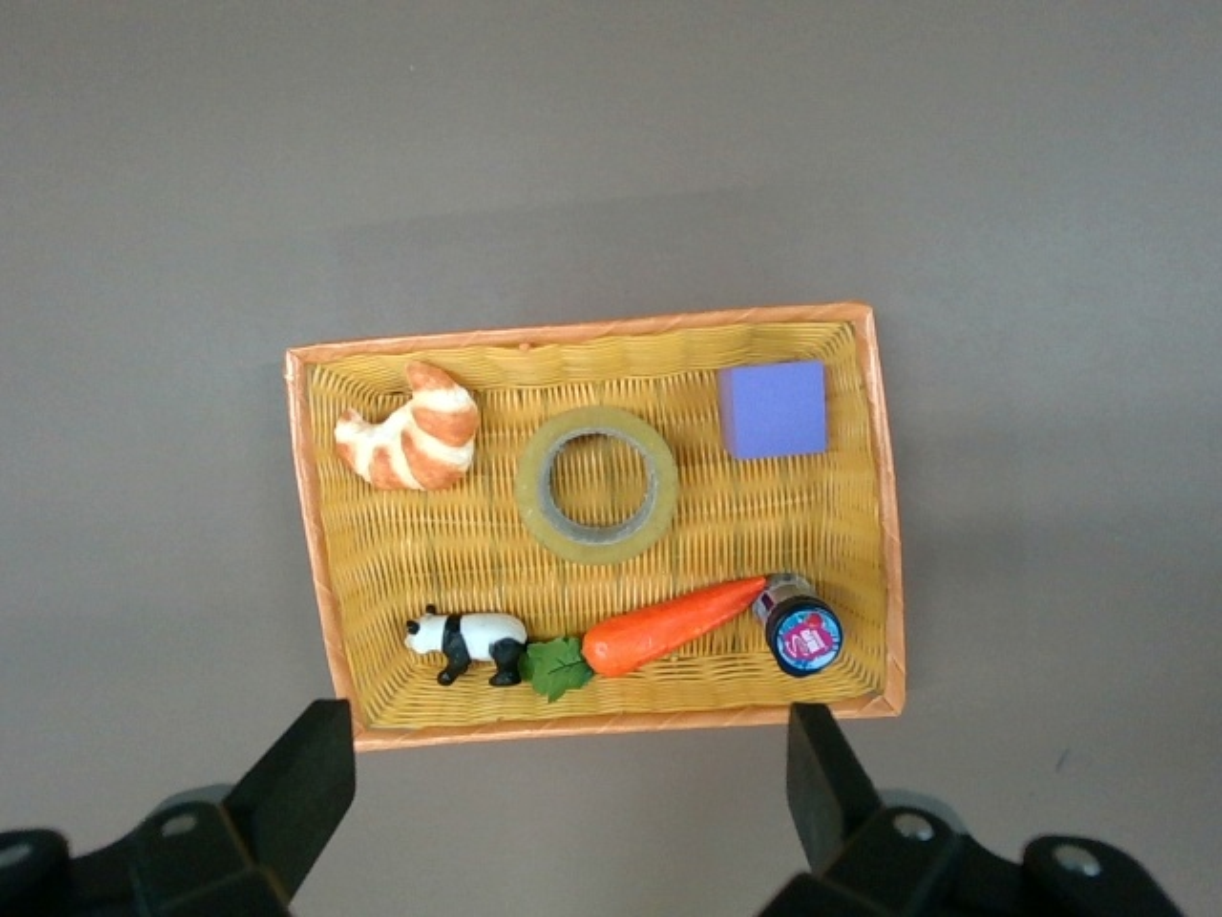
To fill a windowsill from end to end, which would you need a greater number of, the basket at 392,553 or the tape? the tape
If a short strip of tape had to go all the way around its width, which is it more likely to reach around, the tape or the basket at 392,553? the tape
